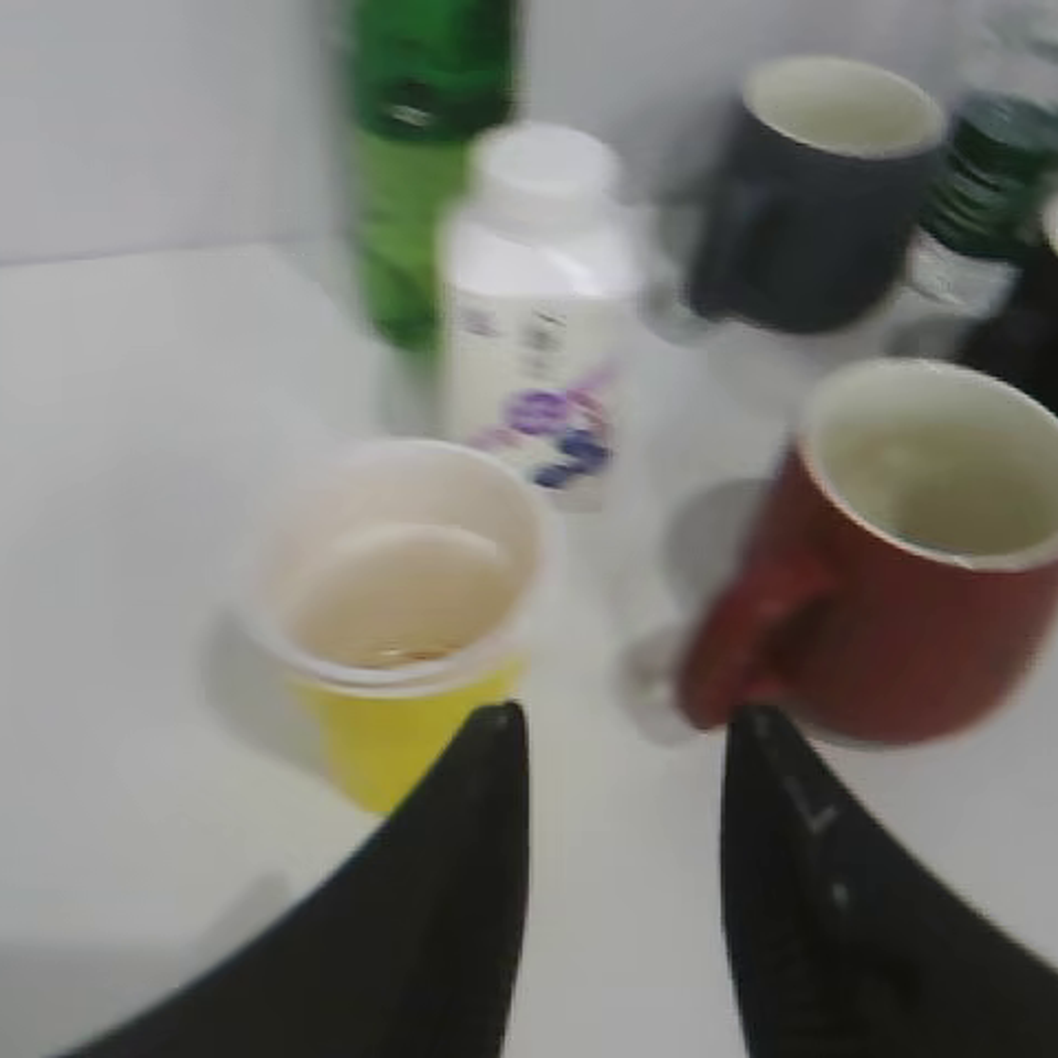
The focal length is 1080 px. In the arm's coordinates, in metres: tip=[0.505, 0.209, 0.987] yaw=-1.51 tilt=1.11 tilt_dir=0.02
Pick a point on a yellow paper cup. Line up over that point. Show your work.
Yellow paper cup: pixel (400, 616)
Spot straight below the gripper: below the picture
Offset right in the picture ~ -0.047 m
Offset up in the picture ~ 0.114 m
Picture right, in the arm's axes = (cos(yaw), sin(yaw)) = (cos(-1.51), sin(-1.51)) = (0.061, -0.998)
Picture up, in the arm's axes = (-sin(yaw), cos(yaw)) = (0.998, 0.061)
Move = offset right * picture right + offset up * picture up = -0.047 * (0.061, -0.998) + 0.114 * (0.998, 0.061) = (0.111, 0.054) m
Target = tip + move = (0.505, 0.209) + (0.111, 0.054) = (0.616, 0.263) m
Distance to move = sqrt(0.111**2 + 0.054**2) = 0.123 m
Lined up already (within 0.02 m)? 0.123 >= 0.02, so no
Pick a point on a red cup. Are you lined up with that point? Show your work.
Red cup: pixel (915, 563)
Spot straight below the gripper: below the picture
Offset right in the picture ~ 0.079 m
Offset up in the picture ~ 0.110 m
Picture right, in the arm's axes = (cos(yaw), sin(yaw)) = (cos(-1.51), sin(-1.51)) = (0.061, -0.998)
Picture up, in the arm's axes = (-sin(yaw), cos(yaw)) = (0.998, 0.061)
Move = offset right * picture right + offset up * picture up = 0.079 * (0.061, -0.998) + 0.110 * (0.998, 0.061) = (0.115, -0.072) m
Target = tip + move = (0.505, 0.209) + (0.115, -0.072) = (0.620, 0.137) m
Distance to move = sqrt(0.115**2 + (-0.072)**2) = 0.136 m
Lined up (within 0.02 m)? 0.136 >= 0.02, so no
